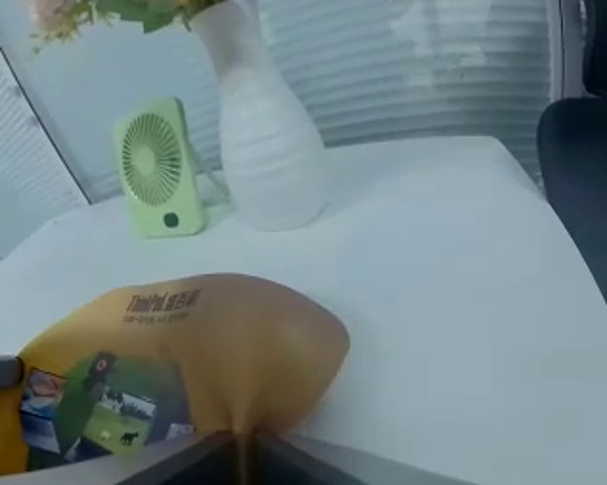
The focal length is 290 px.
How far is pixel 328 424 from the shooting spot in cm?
12.8

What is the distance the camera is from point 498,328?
0.151 meters

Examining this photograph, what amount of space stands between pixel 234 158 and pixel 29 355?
243 mm

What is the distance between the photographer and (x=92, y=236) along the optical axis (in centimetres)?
45.0

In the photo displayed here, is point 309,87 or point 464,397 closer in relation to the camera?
point 464,397

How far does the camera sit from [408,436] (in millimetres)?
116

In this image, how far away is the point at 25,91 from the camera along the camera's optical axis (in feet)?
1.663

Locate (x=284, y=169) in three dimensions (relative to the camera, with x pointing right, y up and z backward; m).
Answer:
(-0.015, 0.062, -0.248)

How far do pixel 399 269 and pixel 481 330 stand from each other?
0.232 feet

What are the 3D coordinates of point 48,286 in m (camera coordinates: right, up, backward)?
(-0.393, -0.057, -0.341)

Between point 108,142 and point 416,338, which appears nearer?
point 416,338

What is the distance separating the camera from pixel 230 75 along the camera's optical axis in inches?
8.60

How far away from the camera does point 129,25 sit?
0.423 m

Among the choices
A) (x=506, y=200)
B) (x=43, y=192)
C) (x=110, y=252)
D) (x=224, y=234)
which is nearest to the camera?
(x=506, y=200)

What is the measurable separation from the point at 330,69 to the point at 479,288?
15.61 inches

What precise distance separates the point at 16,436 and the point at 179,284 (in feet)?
0.562

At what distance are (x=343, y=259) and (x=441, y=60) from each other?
0.378 metres

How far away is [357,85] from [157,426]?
49.6cm

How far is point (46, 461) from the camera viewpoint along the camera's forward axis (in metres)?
0.107

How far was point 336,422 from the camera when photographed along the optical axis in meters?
0.128

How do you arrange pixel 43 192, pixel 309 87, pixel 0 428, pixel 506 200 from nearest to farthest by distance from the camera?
1. pixel 0 428
2. pixel 506 200
3. pixel 309 87
4. pixel 43 192

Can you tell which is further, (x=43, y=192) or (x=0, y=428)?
(x=43, y=192)

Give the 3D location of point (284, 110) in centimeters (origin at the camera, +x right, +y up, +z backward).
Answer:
(-1.3, 11.0, -23.5)
